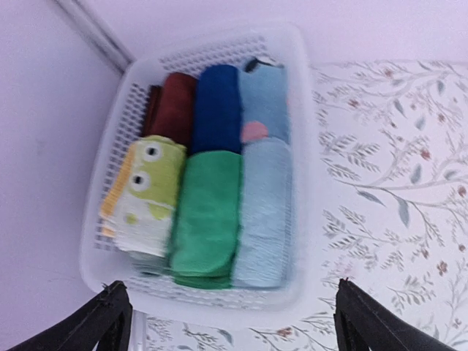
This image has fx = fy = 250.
- Sideways, where's the green cloth roll compared to the fingertips in millimetres?
- left by 28 mm
- Before grasping, in my camera's picture, do I need to go up or down to point straight at the white perforated plastic basket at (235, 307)?
- down
